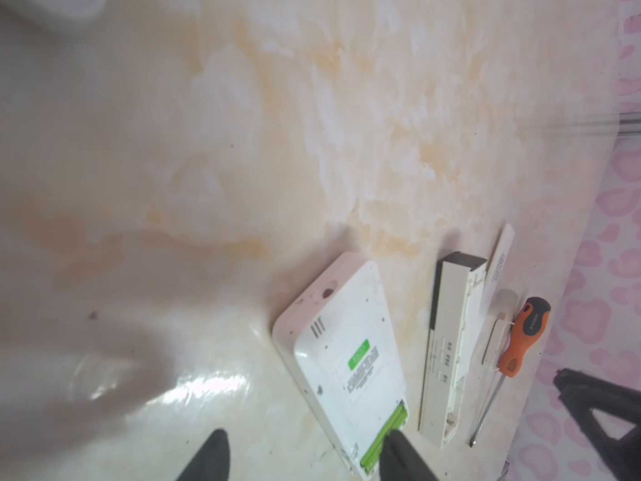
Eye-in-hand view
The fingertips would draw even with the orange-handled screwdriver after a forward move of 250 millimetres.
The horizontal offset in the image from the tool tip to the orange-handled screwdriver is 286 millimetres to the right.
